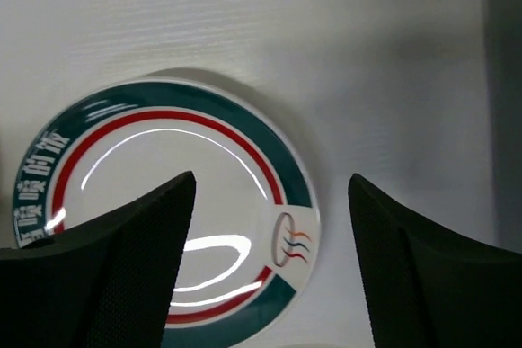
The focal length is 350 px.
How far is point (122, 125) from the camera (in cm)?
23.2
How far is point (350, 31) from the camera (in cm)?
21.8
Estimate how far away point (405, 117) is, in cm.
22.8
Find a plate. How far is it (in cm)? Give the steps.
Location: (136, 133)
Endpoints: (56, 117), (296, 295)
Size in pixels = √((296 - 56)² + (295 - 117)²) = 299 px
Real size ≈ 19.9 cm
Distance = focal length × real size / size in pixels = 350 × 19.9 / 299 = 23.3 cm
